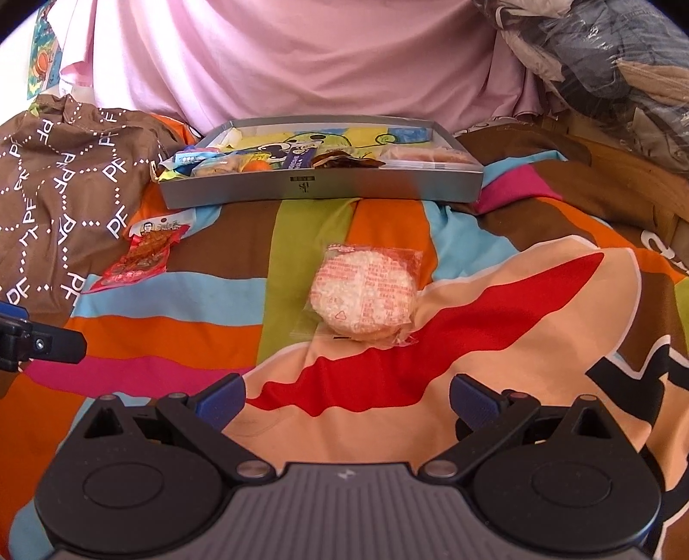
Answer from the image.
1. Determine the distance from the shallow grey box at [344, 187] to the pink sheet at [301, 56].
12.7 in
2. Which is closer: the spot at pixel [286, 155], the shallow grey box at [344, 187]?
The shallow grey box at [344, 187]
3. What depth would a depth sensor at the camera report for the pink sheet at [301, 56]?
16.3 in
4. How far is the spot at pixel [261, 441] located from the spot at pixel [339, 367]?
2.8 in
